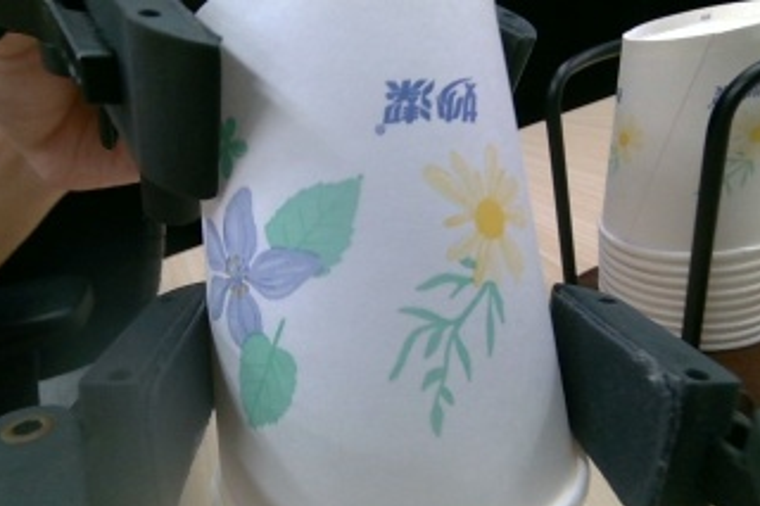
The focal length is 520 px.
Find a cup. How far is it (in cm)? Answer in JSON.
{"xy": [381, 295], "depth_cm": 6.0}
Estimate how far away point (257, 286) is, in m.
0.065
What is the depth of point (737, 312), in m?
0.202
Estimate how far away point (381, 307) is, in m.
0.060
